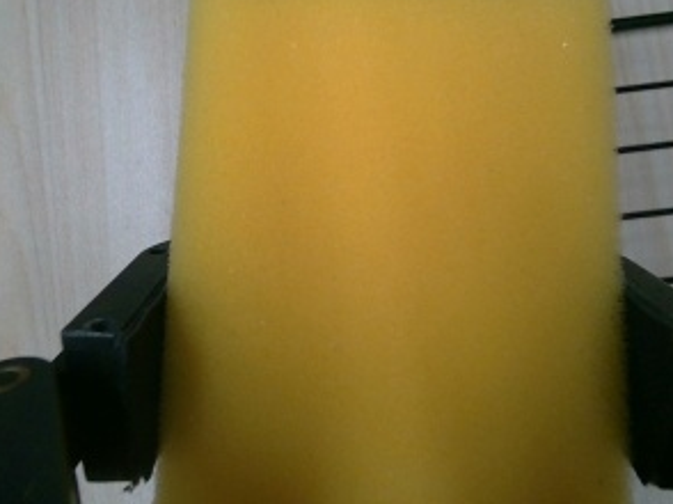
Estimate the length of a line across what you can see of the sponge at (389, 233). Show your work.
True size: about 6.6 cm
Endpoints: (172, 233), (616, 233)
Apparent size = 616 - 172 = 444 px
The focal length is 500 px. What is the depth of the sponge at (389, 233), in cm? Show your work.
Depth = focal length * true size / apparent size = 500 * 6.6 / 444 = 7.4 cm
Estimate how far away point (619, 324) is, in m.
0.073
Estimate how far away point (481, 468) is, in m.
0.069
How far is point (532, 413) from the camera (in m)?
0.069
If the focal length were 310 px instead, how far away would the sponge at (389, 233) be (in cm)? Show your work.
Depth = focal length * true size / apparent size = 310 * 6.6 / 444 = 4.6 cm
